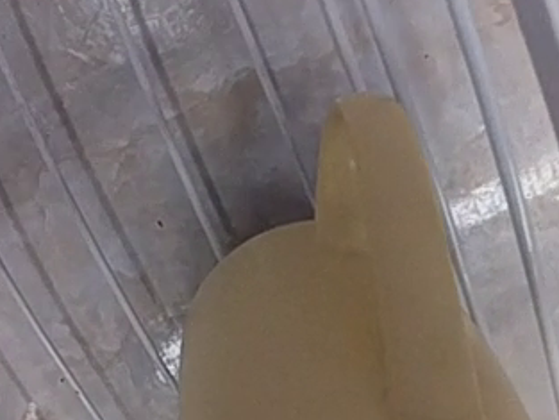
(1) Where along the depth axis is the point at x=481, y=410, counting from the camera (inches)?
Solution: The camera is 3.5 inches from the point at x=481, y=410.
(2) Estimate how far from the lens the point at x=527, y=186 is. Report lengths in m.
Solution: Close to 0.200 meters.
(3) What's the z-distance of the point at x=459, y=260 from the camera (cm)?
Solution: Looks like 20.5 centimeters.
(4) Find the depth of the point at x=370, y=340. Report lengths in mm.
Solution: I'd estimate 106 millimeters.
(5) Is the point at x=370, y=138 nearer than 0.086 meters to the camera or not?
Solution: No
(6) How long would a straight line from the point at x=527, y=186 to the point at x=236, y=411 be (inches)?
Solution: Somewhere around 5.3 inches.
